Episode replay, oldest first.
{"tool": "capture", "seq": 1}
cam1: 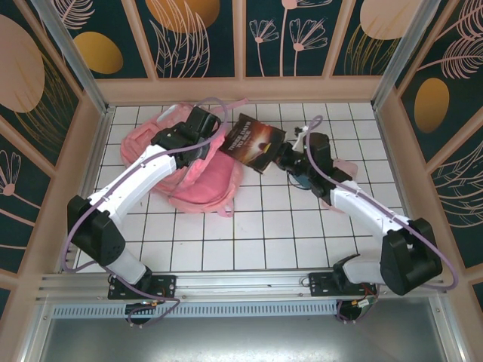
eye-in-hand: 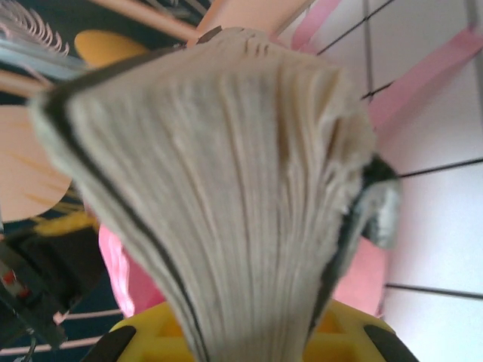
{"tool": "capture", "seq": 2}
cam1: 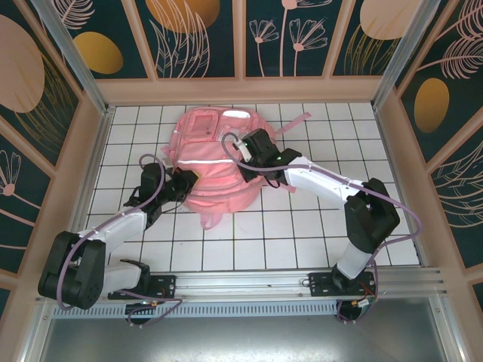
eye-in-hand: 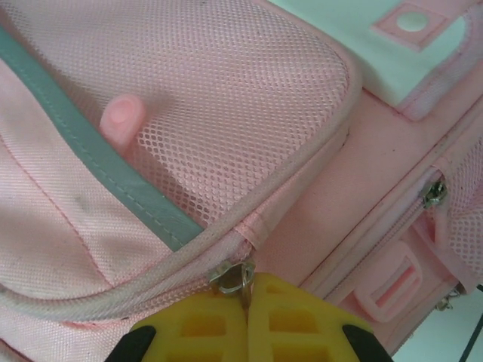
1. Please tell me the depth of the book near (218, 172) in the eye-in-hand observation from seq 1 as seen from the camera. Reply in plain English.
From the lens, the book near (218, 172) in the eye-in-hand observation from seq 1 is about 5.1 cm away.
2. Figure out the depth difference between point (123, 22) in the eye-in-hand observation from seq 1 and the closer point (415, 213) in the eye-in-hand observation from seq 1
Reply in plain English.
The additional distance from the camera to point (123, 22) in the eye-in-hand observation from seq 1, beyond point (415, 213) in the eye-in-hand observation from seq 1, is 31.1 cm.
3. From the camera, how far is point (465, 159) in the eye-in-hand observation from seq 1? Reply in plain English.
Point (465, 159) in the eye-in-hand observation from seq 1 lies at roughly 23.5 cm from the camera.
